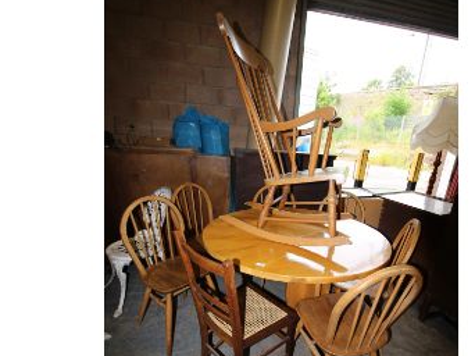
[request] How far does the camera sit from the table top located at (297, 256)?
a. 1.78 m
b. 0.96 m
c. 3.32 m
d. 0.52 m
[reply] a
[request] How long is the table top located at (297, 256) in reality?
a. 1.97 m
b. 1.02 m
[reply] b
